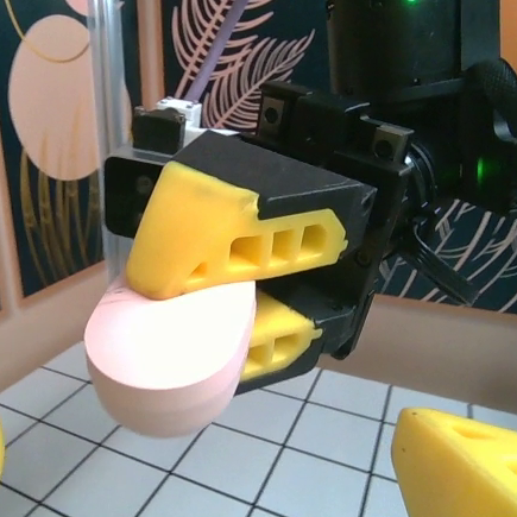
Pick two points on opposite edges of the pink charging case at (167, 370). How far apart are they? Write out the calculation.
True size ≈ 3.4 cm
Endpoints: (166, 437), (170, 300)
Apparent size = √((170 - 166)² + (437 - 300)²) = 137 px
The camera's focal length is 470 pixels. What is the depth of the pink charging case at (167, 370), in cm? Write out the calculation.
Distance = focal length · true size / apparent size = 470 · 3.4 / 137 = 11.7 cm
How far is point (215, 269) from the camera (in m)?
0.126
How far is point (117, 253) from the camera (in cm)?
89.6
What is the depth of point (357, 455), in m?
0.546
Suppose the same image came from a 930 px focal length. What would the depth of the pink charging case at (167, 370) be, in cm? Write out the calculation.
Distance = focal length · true size / apparent size = 930 · 3.4 / 137 = 23.1 cm
